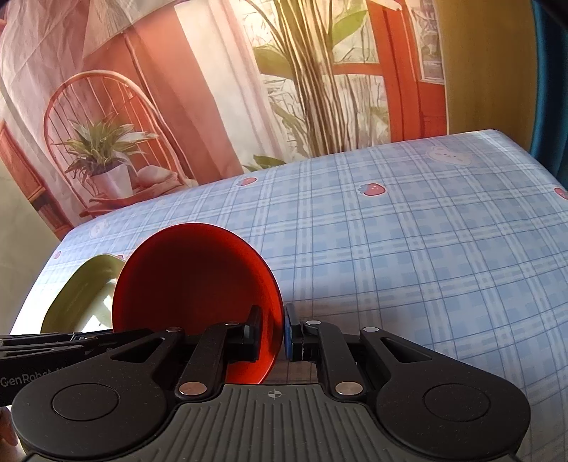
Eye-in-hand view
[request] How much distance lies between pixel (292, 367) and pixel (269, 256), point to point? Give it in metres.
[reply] roughly 0.122 m
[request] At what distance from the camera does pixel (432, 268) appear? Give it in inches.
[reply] It's 7.8 in away.
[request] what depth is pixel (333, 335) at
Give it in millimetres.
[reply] It's 87 mm away.
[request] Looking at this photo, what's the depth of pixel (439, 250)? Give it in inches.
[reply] About 8.2 in from the camera.
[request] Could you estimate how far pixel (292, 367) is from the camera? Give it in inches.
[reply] Roughly 6.9 in from the viewpoint.
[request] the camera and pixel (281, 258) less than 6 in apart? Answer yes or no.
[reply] no
